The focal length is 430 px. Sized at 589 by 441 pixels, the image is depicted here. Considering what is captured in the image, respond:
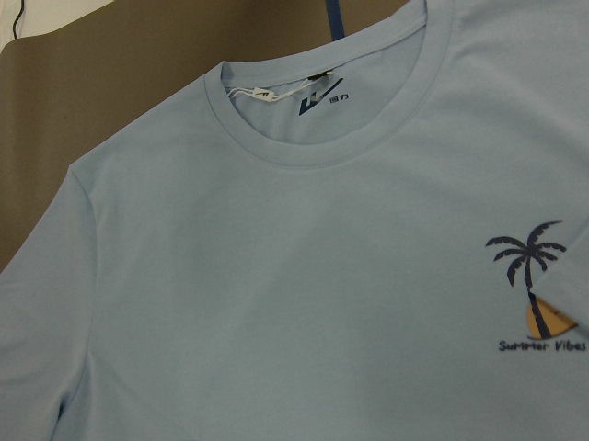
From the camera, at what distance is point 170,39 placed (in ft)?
1.266

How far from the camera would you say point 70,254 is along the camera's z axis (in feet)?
1.194

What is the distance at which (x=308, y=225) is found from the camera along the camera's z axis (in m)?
0.289

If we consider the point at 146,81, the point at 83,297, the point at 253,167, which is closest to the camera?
the point at 253,167

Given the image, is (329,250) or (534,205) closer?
(534,205)

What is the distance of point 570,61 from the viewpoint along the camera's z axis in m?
0.252

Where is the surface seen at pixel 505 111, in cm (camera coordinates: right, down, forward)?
(12.8, -6.5, 25.8)

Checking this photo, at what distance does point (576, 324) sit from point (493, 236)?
0.197 ft

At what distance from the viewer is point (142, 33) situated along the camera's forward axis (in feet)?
1.320

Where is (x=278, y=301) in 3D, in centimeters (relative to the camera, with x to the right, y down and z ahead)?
(-1.1, 5.5, 28.3)

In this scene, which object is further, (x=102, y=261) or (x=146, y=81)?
(x=146, y=81)

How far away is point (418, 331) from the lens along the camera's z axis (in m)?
0.246

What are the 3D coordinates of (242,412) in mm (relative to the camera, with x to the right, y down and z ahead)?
(-34, 124, 273)

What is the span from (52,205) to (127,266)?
113 mm

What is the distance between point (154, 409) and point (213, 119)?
0.724 feet

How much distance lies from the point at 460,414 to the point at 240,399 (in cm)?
13.3

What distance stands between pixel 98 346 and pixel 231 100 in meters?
0.220

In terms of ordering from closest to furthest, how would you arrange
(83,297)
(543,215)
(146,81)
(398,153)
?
(543,215)
(398,153)
(83,297)
(146,81)

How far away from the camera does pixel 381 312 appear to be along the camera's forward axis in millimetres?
257

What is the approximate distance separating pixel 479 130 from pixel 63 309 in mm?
343

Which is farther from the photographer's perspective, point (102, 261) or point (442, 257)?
point (102, 261)

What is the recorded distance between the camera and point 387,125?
28.5 cm

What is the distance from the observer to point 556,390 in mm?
215
